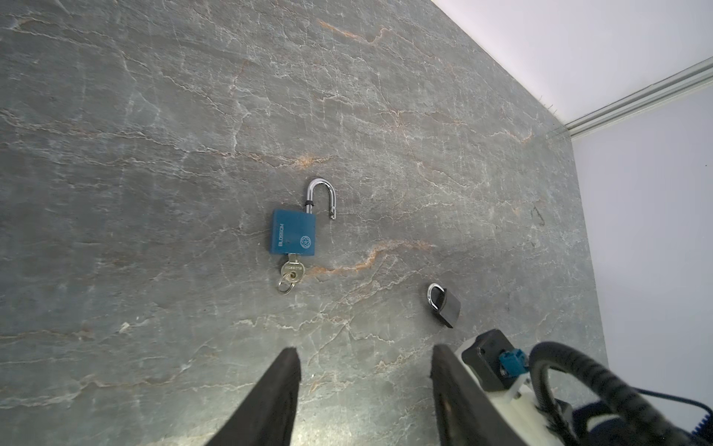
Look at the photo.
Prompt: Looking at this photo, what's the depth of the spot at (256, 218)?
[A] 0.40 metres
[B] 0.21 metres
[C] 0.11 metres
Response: [B]

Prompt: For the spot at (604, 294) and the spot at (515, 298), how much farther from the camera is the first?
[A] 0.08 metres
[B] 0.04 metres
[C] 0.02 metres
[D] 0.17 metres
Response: [D]

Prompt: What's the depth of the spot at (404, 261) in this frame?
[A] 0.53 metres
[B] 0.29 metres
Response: [B]

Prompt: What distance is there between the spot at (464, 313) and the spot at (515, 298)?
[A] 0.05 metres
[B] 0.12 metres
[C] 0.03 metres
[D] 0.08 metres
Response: [B]

